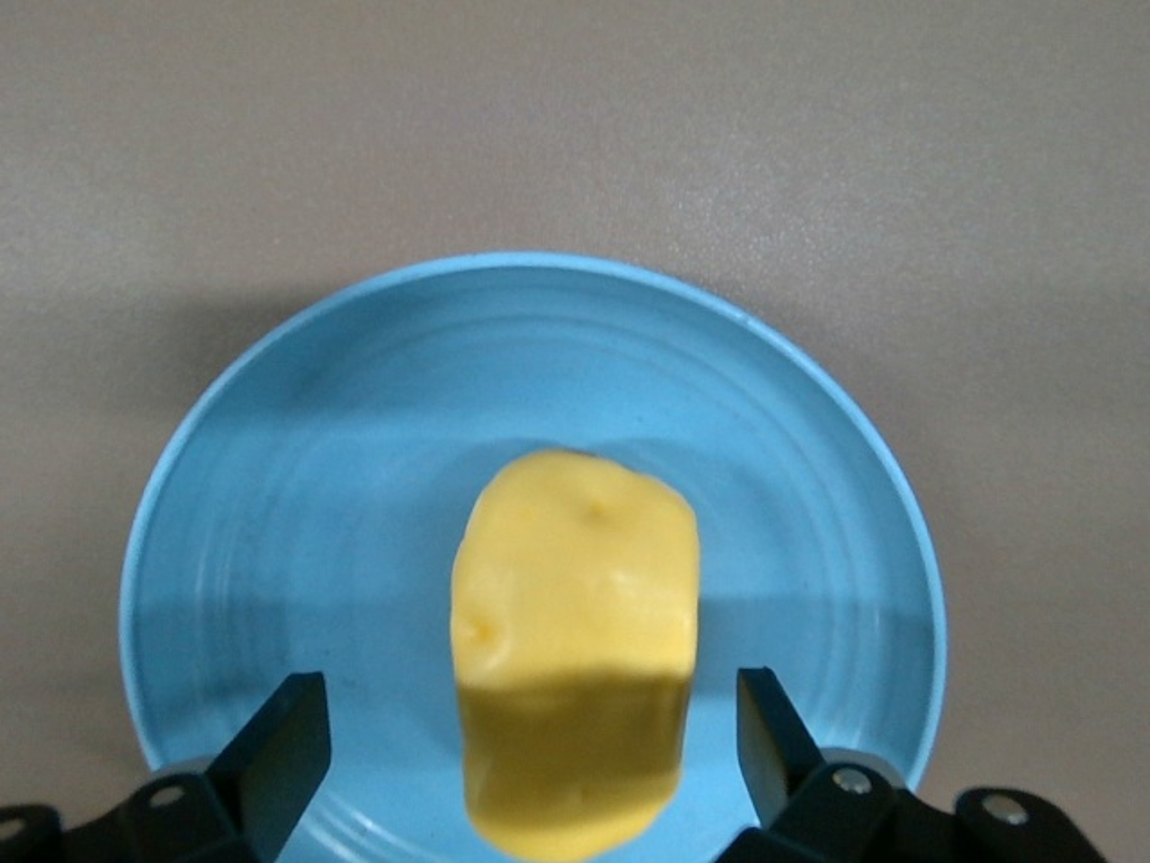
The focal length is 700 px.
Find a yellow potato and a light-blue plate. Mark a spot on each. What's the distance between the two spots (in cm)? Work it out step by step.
Yellow potato: pixel (575, 612), depth ≈ 14.6 cm
Light-blue plate: pixel (270, 504), depth ≈ 17.5 cm
Gap in the image plane ≈ 8.0 cm
Depth gap = 17.5 - 14.6 = 2.9 cm
Straight-line distance = √(gap in the image plane² + depth gap²) = √(8.0² + 2.9²) = 8.5 cm
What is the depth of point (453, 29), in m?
0.161
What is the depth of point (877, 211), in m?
0.165
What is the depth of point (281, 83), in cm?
16.4
